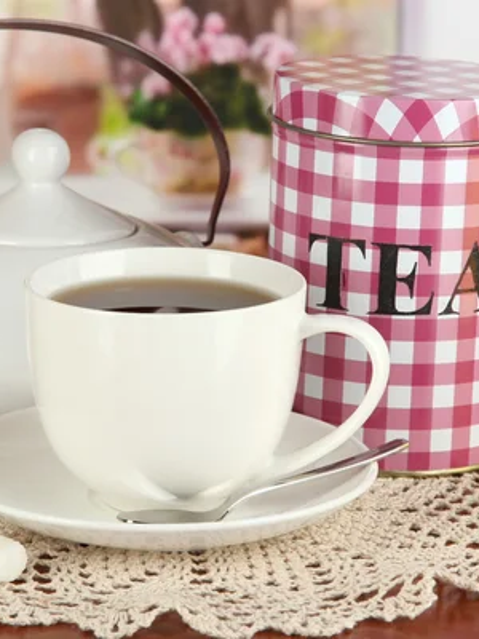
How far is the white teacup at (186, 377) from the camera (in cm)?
92.3
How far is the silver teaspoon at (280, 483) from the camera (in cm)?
94.2
